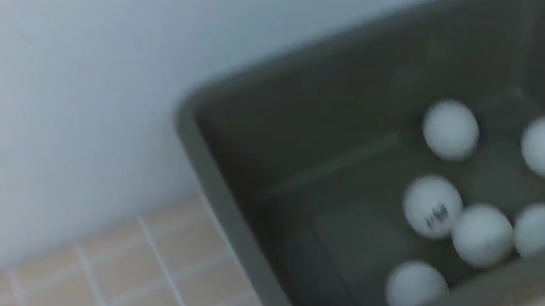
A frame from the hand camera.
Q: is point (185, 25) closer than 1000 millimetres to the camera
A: yep
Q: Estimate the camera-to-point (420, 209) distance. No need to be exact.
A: 579 millimetres
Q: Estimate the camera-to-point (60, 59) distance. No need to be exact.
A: 536 millimetres
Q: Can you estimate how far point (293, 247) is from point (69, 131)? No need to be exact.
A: 173 millimetres
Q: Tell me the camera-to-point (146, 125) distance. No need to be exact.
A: 597 millimetres
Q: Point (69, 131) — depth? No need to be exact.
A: 577 millimetres
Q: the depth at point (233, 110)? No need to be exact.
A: 581 millimetres
